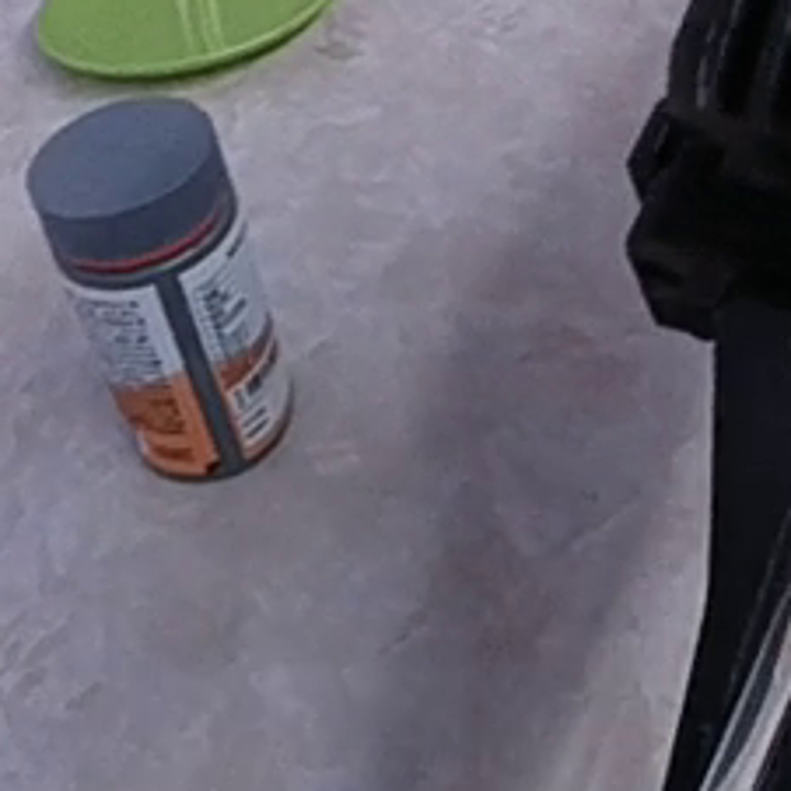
(1) Does the grey cap at column 131, row 176 need moving right or left to be centred horizontally in the frame?
Solution: right
(2) Compared with 10 centimetres, is the grey cap at column 131, row 176 narrower?
Solution: Yes.
